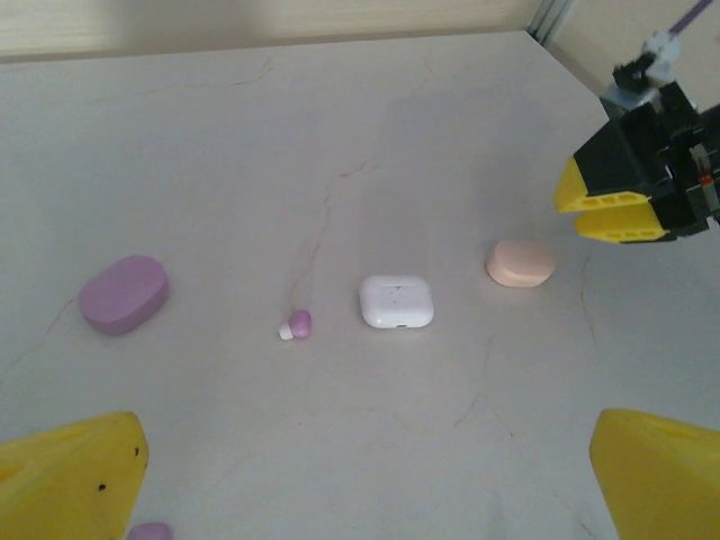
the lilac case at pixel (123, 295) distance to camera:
29.9 cm.
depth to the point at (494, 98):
58.8 cm.
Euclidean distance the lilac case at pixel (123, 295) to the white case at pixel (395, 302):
19.5 cm.
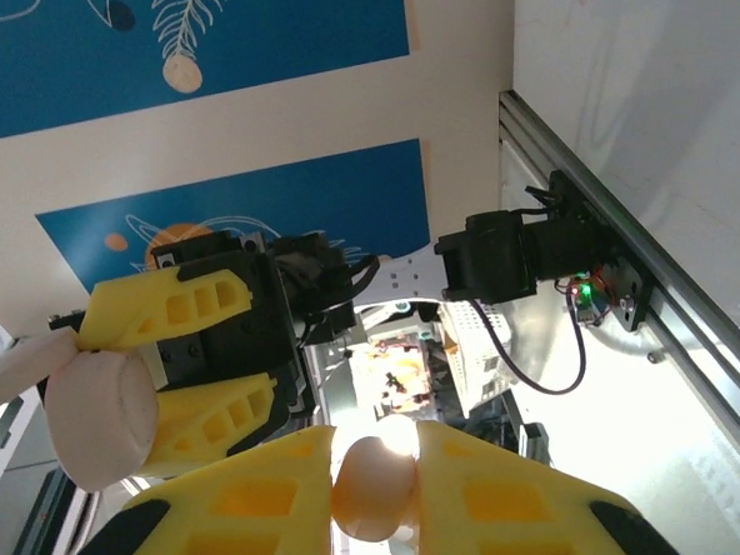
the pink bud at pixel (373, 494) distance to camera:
7.9 cm.
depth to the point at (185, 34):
62.0 cm.
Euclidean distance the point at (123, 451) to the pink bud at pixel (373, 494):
9.9 cm.
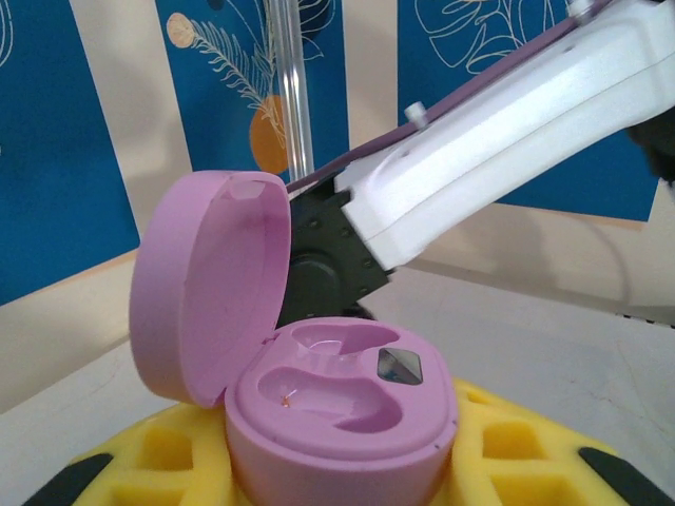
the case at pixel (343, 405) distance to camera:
7.3 cm.
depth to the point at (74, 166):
56.0 cm.
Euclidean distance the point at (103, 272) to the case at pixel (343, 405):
65.1 cm.
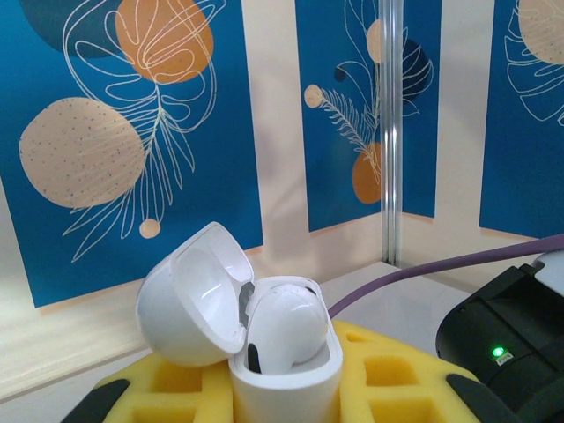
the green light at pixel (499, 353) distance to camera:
15.1 cm.
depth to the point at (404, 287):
78.7 cm.
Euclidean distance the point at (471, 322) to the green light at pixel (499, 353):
2.1 cm.
